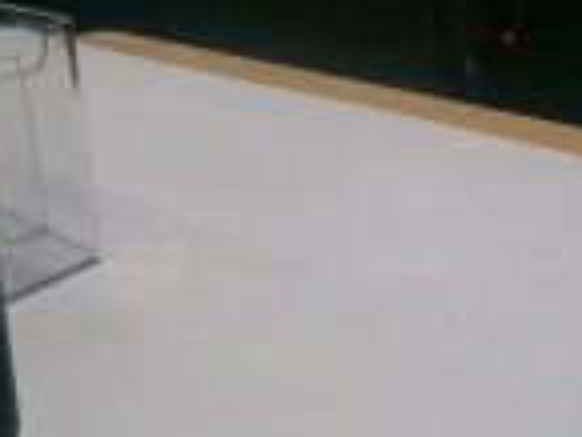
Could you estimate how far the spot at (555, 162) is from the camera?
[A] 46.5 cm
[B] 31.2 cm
A
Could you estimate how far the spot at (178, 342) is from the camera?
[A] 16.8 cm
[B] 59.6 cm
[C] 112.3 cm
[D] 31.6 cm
D
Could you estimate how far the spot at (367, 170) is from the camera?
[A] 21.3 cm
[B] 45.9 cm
B
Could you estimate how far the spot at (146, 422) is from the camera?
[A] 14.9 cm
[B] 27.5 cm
B
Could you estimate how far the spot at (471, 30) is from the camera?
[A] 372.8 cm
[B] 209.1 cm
B
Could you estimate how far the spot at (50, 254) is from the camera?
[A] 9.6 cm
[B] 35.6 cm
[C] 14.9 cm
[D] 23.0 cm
B
